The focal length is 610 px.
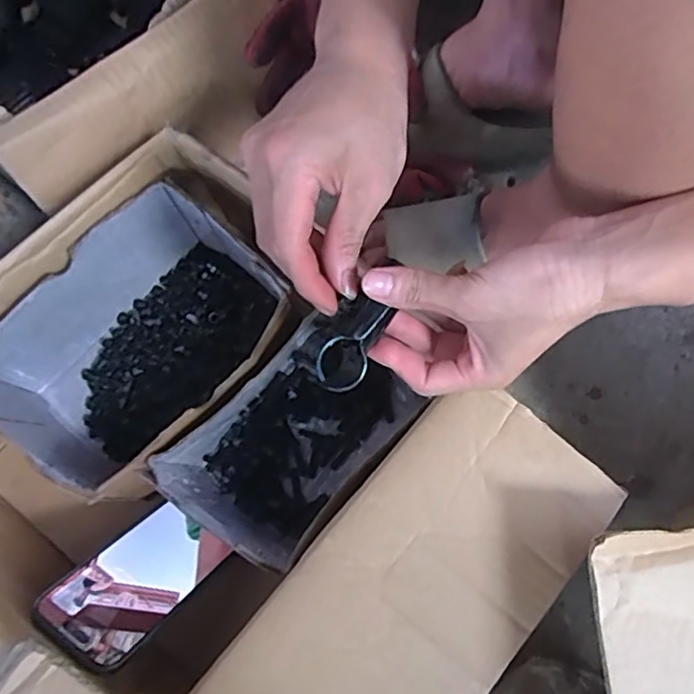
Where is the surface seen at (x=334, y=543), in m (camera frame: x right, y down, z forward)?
(-0.005, 0.122, 0.371)

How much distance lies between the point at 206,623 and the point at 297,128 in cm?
35.2

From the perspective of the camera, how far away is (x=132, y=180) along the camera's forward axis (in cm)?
48.9

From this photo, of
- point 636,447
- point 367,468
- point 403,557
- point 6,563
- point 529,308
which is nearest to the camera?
point 529,308

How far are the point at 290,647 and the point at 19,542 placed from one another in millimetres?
244

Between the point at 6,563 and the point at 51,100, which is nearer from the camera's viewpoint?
the point at 6,563

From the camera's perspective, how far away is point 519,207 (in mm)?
461

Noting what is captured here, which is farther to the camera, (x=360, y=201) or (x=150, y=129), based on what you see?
(x=150, y=129)

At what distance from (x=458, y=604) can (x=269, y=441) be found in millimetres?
223

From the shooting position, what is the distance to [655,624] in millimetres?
305

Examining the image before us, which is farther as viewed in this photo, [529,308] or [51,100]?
[51,100]

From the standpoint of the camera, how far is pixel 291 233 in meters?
0.31

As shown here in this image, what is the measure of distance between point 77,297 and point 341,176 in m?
0.28

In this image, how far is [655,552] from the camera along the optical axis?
31.7 centimetres

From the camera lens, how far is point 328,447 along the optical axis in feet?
1.69

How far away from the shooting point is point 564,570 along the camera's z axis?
14.08 inches

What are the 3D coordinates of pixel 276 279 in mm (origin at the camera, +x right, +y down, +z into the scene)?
(-47, -48, 458)

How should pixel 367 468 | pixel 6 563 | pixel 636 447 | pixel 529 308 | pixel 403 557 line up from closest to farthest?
pixel 529 308 → pixel 403 557 → pixel 367 468 → pixel 6 563 → pixel 636 447

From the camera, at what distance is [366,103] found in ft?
1.04

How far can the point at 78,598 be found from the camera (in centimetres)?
42.3

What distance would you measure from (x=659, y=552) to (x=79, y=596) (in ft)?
1.22

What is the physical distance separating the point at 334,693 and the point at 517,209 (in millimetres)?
359

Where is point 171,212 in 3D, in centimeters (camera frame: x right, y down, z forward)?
(-13.9, -10.9, 52.9)
